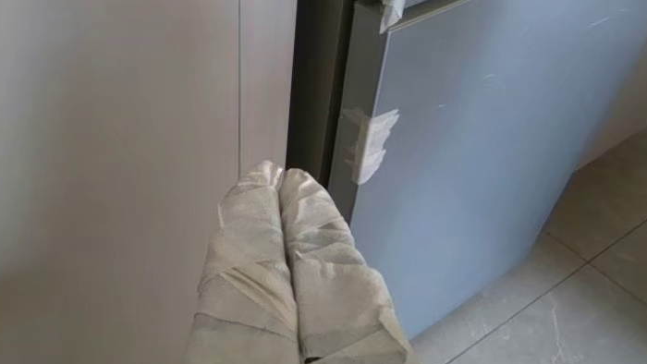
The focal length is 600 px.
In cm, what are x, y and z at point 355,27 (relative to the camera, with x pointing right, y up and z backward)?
(2.7, 14.5, -59.2)

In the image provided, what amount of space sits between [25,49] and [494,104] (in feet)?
1.838

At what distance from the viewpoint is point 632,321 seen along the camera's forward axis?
1.323m

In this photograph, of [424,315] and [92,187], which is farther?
[424,315]

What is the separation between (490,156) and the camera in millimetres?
872

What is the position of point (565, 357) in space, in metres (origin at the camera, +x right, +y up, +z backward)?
(0.466, -0.349, -1.246)

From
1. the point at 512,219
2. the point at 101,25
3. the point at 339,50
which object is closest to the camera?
the point at 101,25

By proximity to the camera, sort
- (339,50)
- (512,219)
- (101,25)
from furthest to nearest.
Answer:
(512,219)
(339,50)
(101,25)

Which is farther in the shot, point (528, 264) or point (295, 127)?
point (528, 264)

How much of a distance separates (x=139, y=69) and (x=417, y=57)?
270mm

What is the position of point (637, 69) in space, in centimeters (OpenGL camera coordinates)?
(61.8, 22.1, -133.7)

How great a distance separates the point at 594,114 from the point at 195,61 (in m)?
0.759

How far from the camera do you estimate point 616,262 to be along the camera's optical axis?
4.677 feet

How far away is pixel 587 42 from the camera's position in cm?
85.8

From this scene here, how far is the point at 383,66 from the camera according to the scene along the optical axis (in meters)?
0.580

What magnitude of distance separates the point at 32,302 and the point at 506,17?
56.5cm

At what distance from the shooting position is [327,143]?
689 mm

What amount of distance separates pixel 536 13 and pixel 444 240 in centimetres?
37.0

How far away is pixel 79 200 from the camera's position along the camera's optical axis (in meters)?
0.521

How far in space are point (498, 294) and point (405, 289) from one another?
429 mm

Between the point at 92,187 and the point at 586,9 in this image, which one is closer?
the point at 92,187

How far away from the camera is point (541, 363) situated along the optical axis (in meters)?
1.229

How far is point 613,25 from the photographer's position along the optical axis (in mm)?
882
